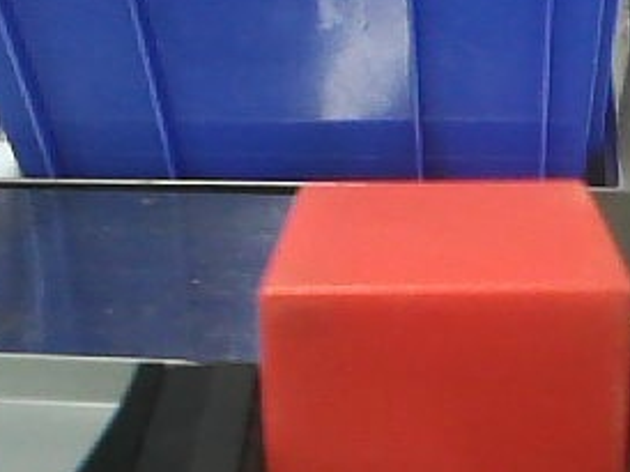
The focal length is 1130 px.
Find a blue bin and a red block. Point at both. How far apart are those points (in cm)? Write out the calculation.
Blue bin: at (394, 5), depth ≈ 54.4 cm
Red block: at (447, 323), depth ≈ 10.5 cm
Difference in the image plane ≈ 8.2 cm
Depth difference = 54.4 − 10.5 = 43.9 cm
Distance = √(difference in the image plane² + depth difference²) = √(8.2² + 43.9²) = 44.7 cm
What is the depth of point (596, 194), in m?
0.59
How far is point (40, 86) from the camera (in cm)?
58.3
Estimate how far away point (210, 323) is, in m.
0.50
